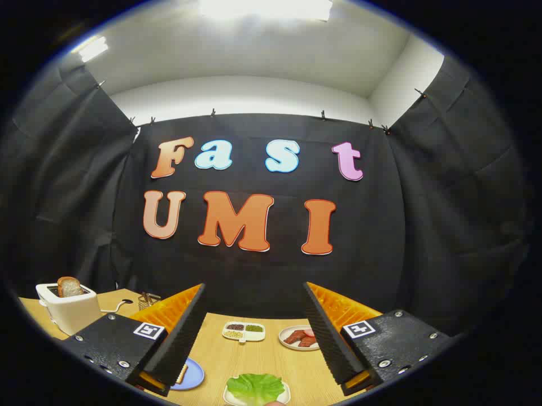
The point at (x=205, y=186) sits 98.4 cm from the camera.
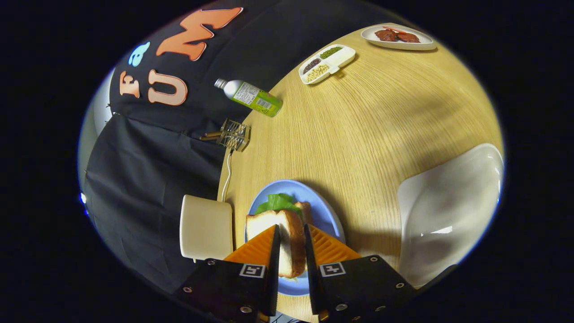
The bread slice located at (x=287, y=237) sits 12.1 cm from the camera.
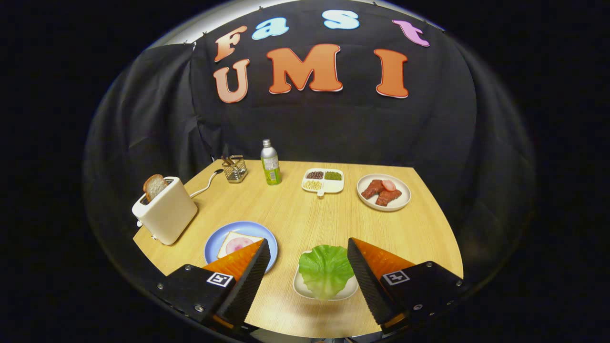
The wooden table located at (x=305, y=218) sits 44.0 cm from the camera.
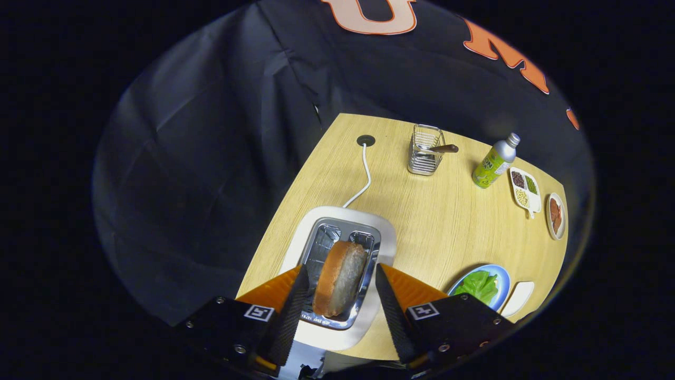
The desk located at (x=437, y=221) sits 34.3 cm from the camera.
